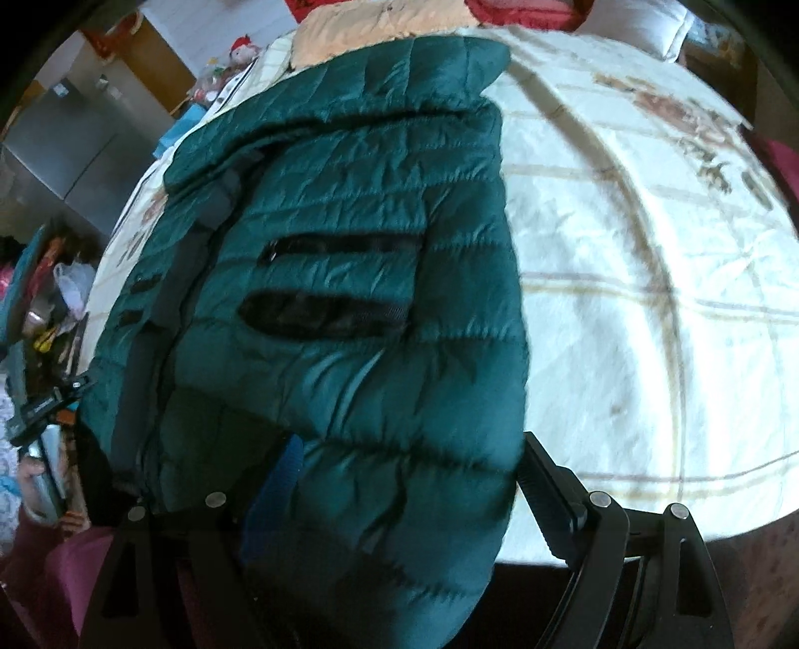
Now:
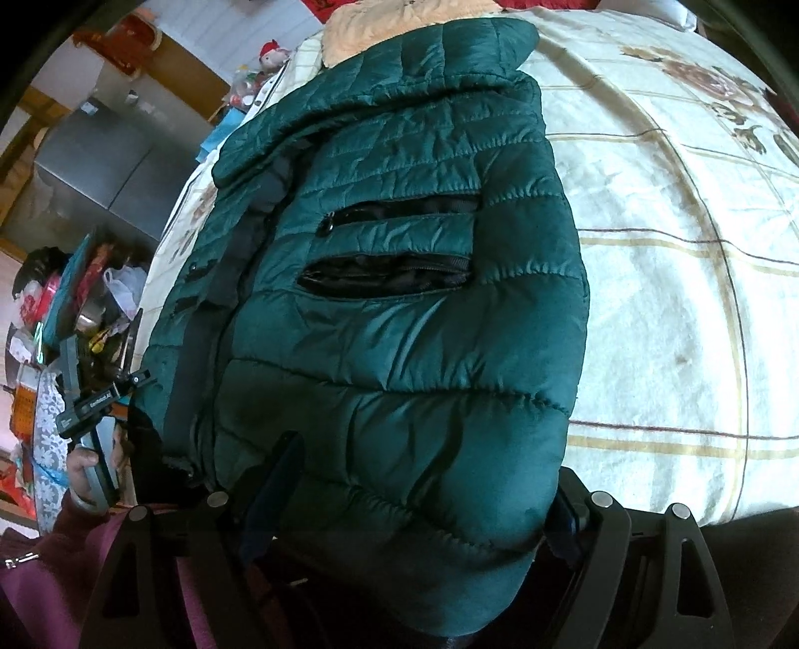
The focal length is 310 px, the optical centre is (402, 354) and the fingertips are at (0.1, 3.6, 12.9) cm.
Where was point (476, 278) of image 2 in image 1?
[415, 333]
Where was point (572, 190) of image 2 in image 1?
[521, 231]
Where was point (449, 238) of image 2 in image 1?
[390, 283]
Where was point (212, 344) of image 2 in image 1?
[155, 369]
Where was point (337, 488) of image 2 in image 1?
[282, 529]
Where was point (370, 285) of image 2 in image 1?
[308, 327]
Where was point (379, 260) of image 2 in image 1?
[318, 300]
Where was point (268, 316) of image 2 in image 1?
[210, 347]
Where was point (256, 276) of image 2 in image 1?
[198, 301]
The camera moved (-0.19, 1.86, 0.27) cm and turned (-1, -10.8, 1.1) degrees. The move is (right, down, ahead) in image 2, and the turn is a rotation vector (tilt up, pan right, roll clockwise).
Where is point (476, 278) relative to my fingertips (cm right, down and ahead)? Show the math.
Match in image 1: (415, 333)
Lens distortion: small
Corrected for the turn = (415, 333) rotated by (1, 10.8, -1.1) degrees = (474, 326)
Disparity in y = 326 - 278 = 48 px
Pixels from centre = 326 - 354 = -28 px
Depth = (focal length * move down - pixels from centre * move ahead) / disparity = (310 * 1.86 - (-28) * 0.27) / 48 = (576.6 - (-7.56)) / 48 = 584.16 / 48 = 12.2 cm
Right of the camera ~ 3.1 cm
Down from the camera ~ -3.1 cm
Offset = (right, down, depth) - fingertips = (3.1, -3.1, 12.2) - (0.1, 3.6, 12.9) = (3.0, -6.7, -0.7) cm
Would the fingertips close on that exact spot? no
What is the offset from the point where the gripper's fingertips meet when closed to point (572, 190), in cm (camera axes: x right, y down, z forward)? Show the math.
Match in image 1: (521, 231)
Lens distortion: too large to triangulate
Estimated depth ~ 13.6 cm
Right of the camera ~ 9.5 cm
Down from the camera ~ -9.1 cm
Offset = (right, down, depth) - fingertips = (9.5, -9.1, 13.6) - (0.1, 3.6, 12.9) = (9.4, -12.7, 0.7) cm
Would the fingertips close on that exact spot? no
